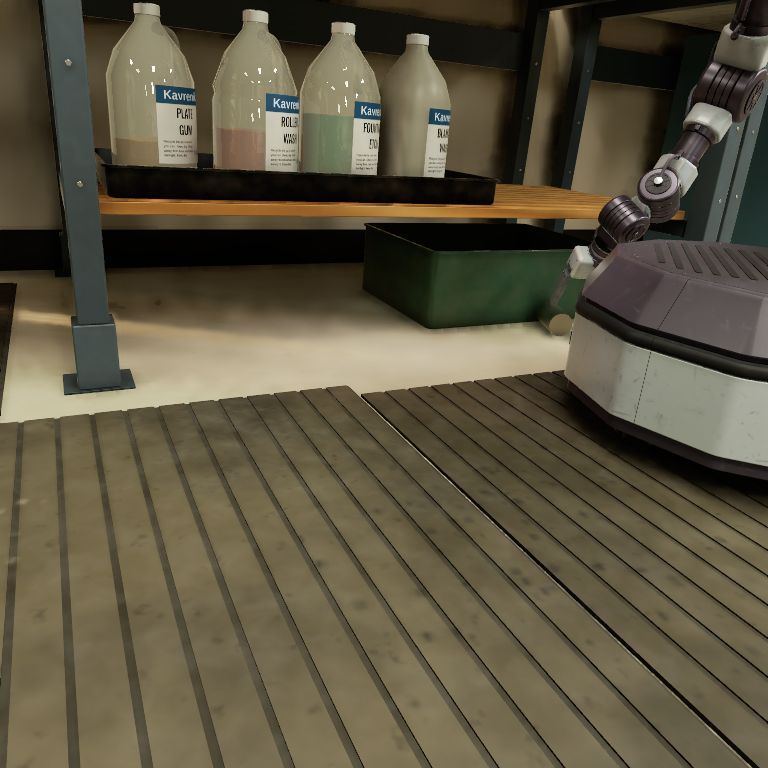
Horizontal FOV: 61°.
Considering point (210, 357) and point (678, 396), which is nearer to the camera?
point (678, 396)

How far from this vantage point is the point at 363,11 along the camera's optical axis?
1709 millimetres

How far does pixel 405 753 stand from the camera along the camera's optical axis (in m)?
0.454

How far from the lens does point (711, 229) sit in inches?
57.70

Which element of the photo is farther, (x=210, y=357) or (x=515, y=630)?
(x=210, y=357)

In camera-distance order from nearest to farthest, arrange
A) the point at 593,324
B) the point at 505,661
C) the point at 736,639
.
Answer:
the point at 505,661 < the point at 736,639 < the point at 593,324

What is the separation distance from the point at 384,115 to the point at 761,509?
2.988ft

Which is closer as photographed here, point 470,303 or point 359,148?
point 359,148

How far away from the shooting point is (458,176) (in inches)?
55.54

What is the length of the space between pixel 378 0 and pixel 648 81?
0.995m

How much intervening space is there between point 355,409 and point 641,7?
1.541 meters

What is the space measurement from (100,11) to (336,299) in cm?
82.7

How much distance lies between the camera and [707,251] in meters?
1.037

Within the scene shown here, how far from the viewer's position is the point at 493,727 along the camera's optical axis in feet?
1.571

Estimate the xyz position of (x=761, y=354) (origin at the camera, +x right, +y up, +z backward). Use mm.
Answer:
(432, 34, -746)

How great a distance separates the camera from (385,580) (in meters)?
0.623

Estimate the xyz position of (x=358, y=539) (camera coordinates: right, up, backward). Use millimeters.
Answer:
(-27, -162, -681)

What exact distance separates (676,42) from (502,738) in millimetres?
2450

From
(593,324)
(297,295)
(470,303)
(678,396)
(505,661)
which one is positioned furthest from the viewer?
(297,295)

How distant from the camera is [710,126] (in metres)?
1.177

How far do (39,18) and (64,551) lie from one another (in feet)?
4.483

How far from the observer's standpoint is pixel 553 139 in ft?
7.108

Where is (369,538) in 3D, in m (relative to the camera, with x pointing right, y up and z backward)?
(-0.015, -0.162, -0.684)
